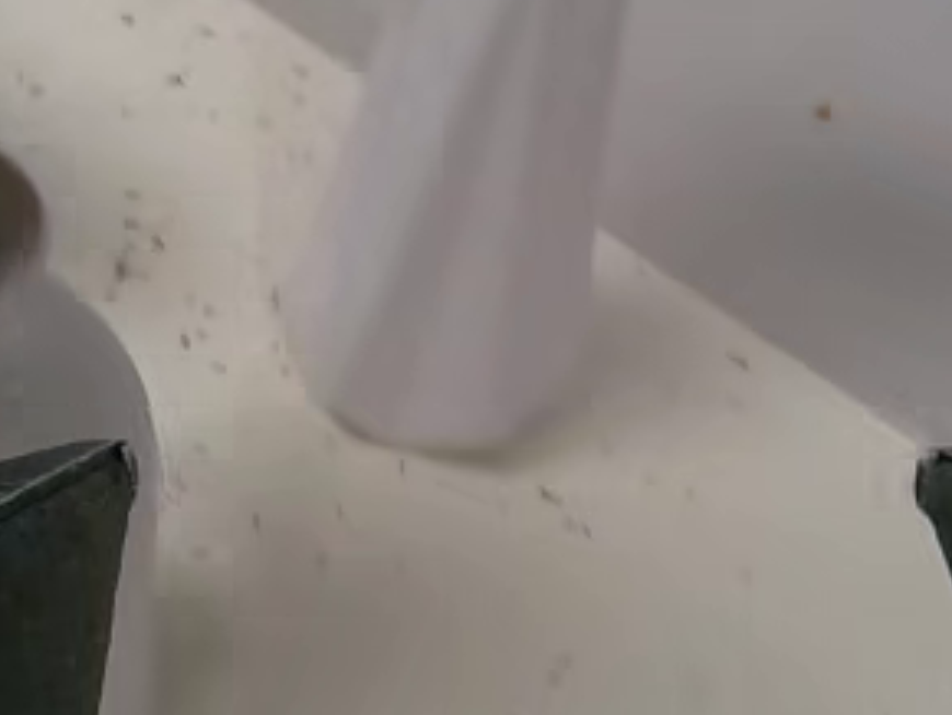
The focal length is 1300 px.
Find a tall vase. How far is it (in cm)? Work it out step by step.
Pixel: (438, 303)
Edge pixels: (361, 111), (596, 204)
Apparent size = √((596 - 361)² + (204 - 111)²) = 253 px
True size ≈ 5.7 cm
Distance from the camera = focal length × true size / apparent size = 1300 × 5.7 / 253 = 29.3 cm
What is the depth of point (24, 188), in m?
0.167
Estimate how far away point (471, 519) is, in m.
0.319
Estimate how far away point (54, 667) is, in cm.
8.5
